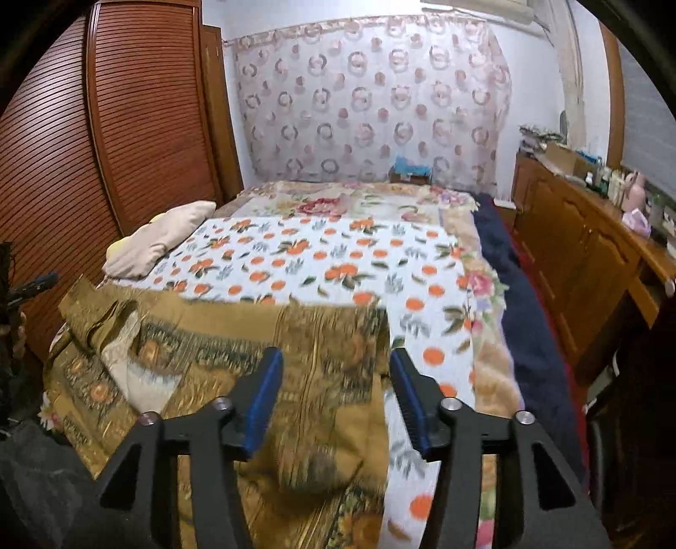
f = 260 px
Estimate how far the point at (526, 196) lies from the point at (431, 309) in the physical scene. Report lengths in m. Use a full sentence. Taking depth into account, the point at (431, 309) and the point at (526, 196) are 1.896 m apart.
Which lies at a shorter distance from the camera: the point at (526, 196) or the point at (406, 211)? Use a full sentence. Of the point at (526, 196) and the point at (406, 211), the camera is closer to the point at (406, 211).
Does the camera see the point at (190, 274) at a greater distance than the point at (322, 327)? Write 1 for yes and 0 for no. 1
